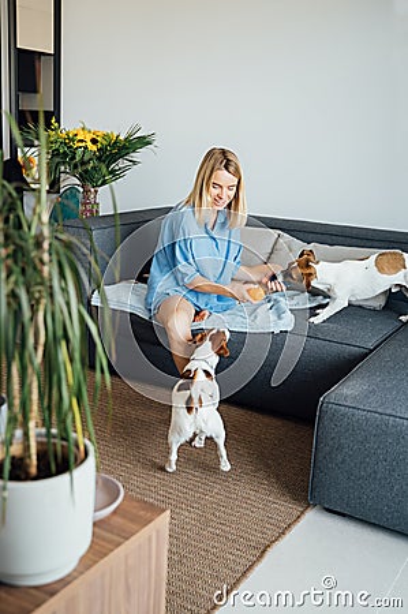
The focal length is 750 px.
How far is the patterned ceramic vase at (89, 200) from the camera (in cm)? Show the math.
Opposite edges: (88, 186), (86, 218)
Actual size ≈ 15.8 cm
Size in the image = √((88 - 86)² + (218 - 186)²) = 32 px
Depth = focal length · actual size / size in the image = 750 · 15.8 / 32 = 370.3 cm
